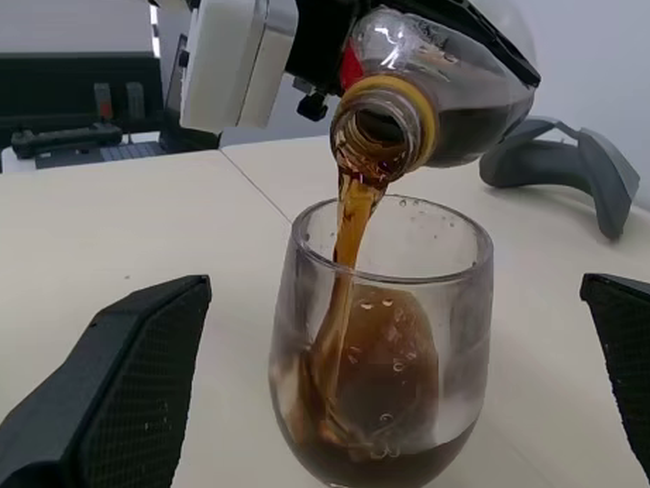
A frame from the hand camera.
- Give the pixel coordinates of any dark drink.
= (351, 232)
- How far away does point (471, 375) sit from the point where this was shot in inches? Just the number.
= 7
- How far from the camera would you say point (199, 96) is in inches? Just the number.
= 7
